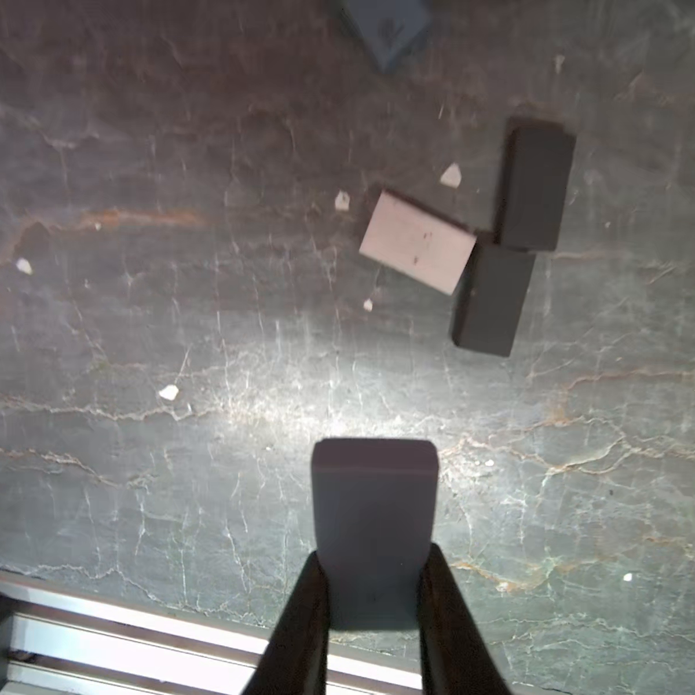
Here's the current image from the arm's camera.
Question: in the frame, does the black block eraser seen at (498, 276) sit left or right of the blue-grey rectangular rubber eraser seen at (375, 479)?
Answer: right

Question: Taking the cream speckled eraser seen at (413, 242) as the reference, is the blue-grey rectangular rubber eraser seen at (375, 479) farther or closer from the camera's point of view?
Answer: closer

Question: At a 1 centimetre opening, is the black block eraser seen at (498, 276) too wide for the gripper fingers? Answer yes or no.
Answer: yes

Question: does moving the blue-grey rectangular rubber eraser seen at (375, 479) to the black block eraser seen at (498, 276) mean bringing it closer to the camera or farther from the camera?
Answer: farther

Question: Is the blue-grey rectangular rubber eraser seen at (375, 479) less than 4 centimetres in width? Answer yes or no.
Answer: yes

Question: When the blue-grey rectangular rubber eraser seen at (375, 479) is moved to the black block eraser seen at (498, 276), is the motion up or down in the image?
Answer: up

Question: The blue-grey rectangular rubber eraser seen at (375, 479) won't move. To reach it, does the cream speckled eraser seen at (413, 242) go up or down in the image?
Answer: down

